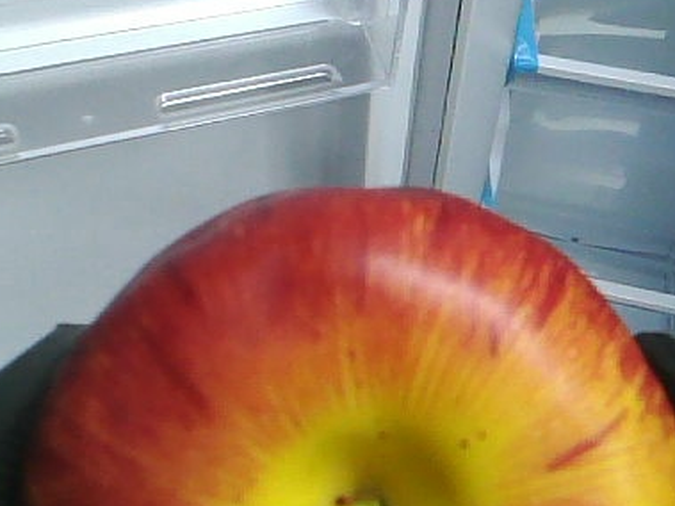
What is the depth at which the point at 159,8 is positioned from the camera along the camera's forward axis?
0.38 metres

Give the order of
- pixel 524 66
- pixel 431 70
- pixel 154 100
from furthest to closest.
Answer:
1. pixel 524 66
2. pixel 431 70
3. pixel 154 100

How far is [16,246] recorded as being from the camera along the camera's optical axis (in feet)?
1.56

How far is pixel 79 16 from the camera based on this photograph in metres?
0.37

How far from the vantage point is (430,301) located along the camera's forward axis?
90 mm

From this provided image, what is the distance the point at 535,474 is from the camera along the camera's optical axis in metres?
0.09

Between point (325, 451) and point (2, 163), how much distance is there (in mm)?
287

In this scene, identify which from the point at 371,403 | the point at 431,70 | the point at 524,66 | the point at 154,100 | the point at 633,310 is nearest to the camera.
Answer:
the point at 371,403

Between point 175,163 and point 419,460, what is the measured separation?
396 mm

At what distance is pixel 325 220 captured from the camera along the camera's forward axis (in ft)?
0.31

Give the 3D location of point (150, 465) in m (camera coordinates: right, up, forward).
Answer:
(-0.017, -0.020, 0.086)

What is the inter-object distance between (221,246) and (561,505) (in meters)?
0.04

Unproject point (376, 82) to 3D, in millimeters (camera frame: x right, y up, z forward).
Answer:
(17, 71, 366)

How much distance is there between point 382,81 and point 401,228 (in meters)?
0.28

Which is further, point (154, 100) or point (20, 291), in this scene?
point (20, 291)

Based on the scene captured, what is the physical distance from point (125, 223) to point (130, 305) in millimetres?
405

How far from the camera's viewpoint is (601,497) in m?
0.09

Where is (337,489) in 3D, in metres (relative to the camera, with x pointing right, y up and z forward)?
(0.000, -0.023, 0.090)

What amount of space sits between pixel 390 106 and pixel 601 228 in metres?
0.75

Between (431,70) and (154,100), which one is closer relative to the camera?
(154,100)

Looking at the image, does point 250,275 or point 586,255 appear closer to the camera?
point 250,275

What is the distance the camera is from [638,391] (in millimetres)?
93

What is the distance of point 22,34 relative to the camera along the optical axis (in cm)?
36.3
